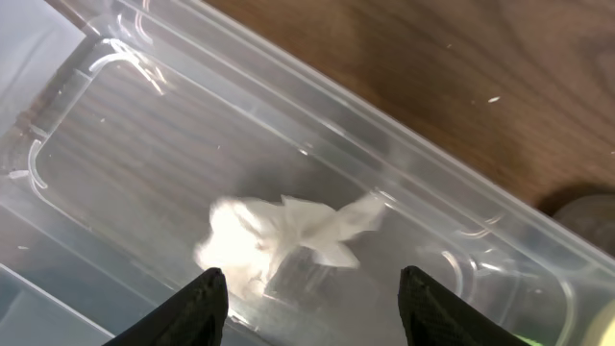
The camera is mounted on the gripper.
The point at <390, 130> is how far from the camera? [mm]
Close to 214 millimeters.
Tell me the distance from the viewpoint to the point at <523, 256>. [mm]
202 millimeters or so.
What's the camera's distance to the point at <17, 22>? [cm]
Roughly 20.1 centimeters from the viewpoint.
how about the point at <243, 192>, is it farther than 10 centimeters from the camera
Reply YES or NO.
YES
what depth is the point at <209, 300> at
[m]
The camera is 0.080 meters from the point at <209, 300>.
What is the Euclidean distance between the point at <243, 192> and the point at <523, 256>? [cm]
Looks like 18.7 centimeters.
